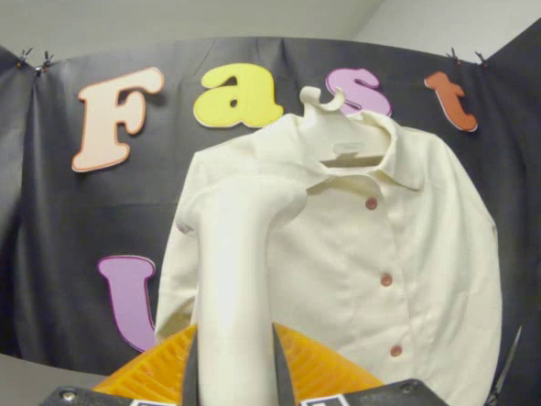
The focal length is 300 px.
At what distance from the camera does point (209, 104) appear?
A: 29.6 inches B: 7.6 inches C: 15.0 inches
A
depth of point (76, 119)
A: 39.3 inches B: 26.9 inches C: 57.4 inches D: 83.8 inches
B
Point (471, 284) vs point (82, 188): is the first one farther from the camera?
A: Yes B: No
B
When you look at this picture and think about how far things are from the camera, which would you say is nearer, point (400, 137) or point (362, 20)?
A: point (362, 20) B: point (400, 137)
B
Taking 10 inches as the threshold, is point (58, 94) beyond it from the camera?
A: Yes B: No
A
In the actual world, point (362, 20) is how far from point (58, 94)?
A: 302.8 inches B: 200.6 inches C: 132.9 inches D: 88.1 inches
D
